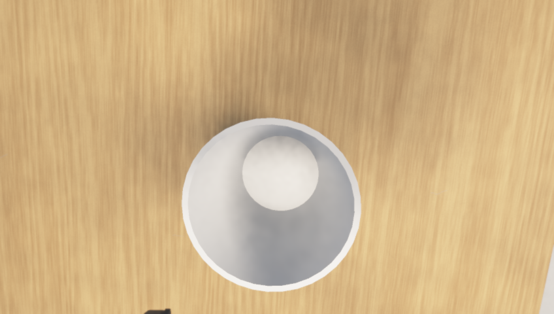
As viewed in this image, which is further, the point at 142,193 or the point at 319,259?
the point at 142,193

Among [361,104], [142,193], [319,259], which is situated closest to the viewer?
[319,259]

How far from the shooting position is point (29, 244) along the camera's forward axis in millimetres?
271

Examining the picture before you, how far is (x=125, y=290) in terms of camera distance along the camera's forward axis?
0.890ft

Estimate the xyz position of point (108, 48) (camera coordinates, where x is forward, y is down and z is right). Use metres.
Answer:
(0.242, -0.077, -0.120)

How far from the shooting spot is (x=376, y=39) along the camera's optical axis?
0.228m

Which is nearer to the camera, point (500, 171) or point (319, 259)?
point (319, 259)

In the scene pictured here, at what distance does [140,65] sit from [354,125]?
0.521ft

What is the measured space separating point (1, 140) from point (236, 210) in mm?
195

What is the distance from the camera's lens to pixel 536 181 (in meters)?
0.235

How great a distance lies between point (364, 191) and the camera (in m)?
0.245

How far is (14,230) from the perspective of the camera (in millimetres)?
270

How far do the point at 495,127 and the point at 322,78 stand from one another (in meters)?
0.123

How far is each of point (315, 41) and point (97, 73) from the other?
0.520 feet

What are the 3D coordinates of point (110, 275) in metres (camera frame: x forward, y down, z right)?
(0.270, 0.094, -0.133)

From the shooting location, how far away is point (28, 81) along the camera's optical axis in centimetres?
25.0

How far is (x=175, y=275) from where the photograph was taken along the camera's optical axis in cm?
26.6
